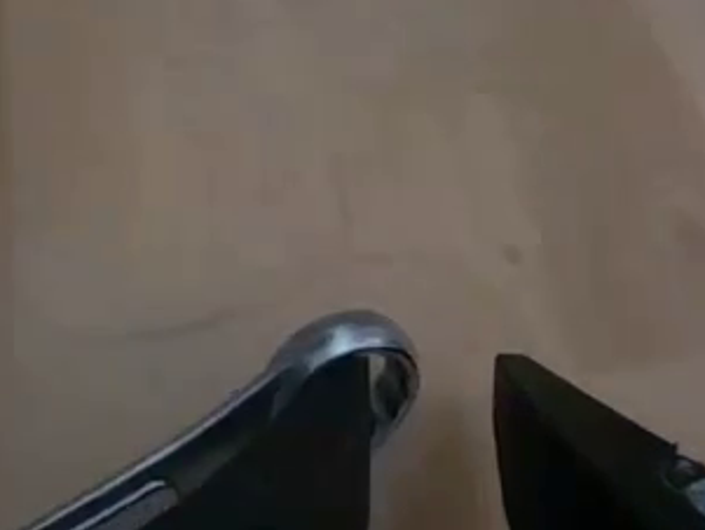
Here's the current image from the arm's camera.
(1) Say the depth of the small silver wrench at pixel (352, 334). [centimetres] Tell me briefly.
Solution: About 11.5 cm.
(2) Say the depth of the spot at (462, 48). [centimetres] Tell me briefly.
Solution: About 14.5 cm.
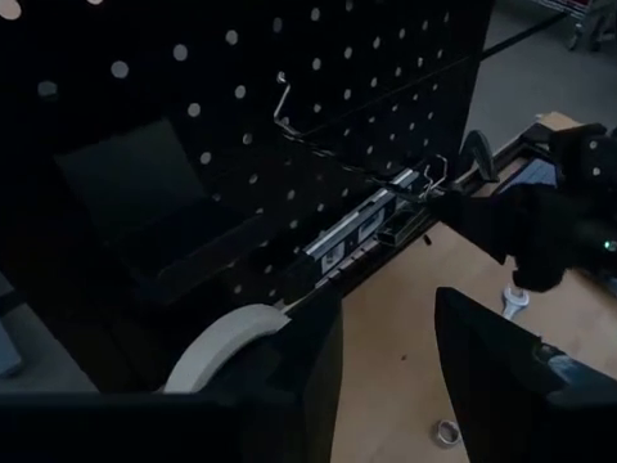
(3) Say the depth of the spot at (160, 245). [centimetres] Tell me briefly.
Solution: About 19.3 cm.
(4) Say the depth of the spot at (582, 336). [centimetres] Tell me briefly.
Solution: About 42.1 cm.
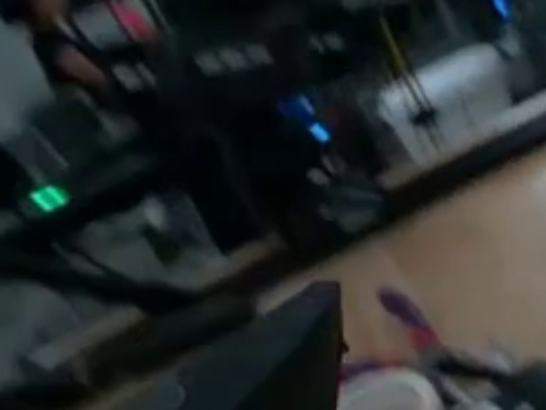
(5) Say the depth of the spot at (464, 112). [centimetres] Tell me briefly.
Solution: About 237.4 cm.
(6) Say the depth of the spot at (480, 402). [centimetres] Tell me briefly.
Solution: About 38.2 cm.
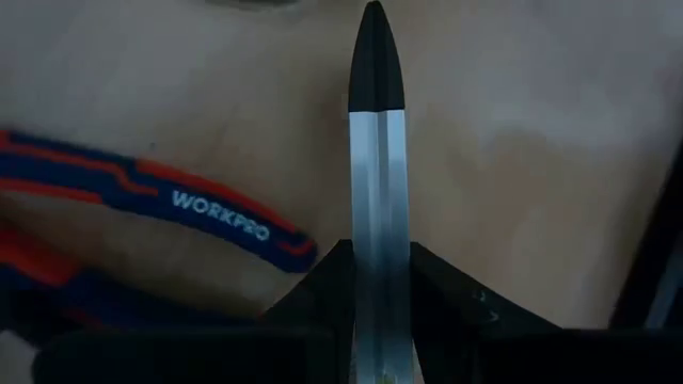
(7) Say the depth of the spot at (250, 168). [centimetres] Tell me briefly.
Solution: About 12.4 cm.
(8) Say the depth of the black strip at pixel (376, 160). [centimetres] Tell me briefly.
Solution: About 9.1 cm.
